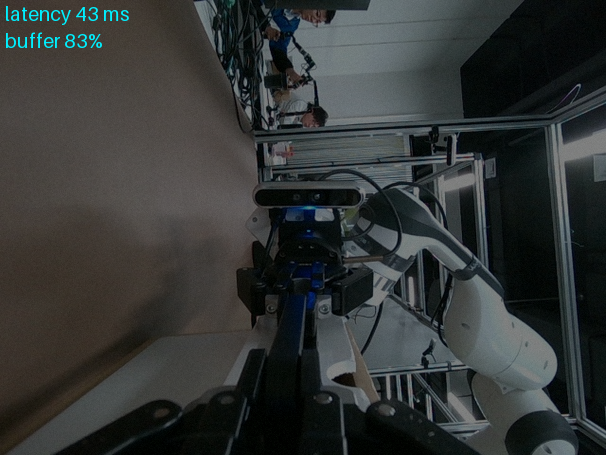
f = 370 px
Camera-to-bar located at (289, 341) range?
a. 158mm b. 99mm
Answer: a.
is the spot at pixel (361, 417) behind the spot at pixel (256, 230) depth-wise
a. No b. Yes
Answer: a.
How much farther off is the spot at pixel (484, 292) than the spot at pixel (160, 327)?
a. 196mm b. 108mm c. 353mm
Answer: b.
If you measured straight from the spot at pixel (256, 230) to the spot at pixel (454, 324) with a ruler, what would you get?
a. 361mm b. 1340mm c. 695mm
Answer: a.
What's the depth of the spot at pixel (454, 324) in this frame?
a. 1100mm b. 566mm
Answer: b.
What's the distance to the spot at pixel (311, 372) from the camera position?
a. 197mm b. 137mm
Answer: b.
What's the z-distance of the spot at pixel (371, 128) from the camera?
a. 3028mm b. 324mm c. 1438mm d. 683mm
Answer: c.
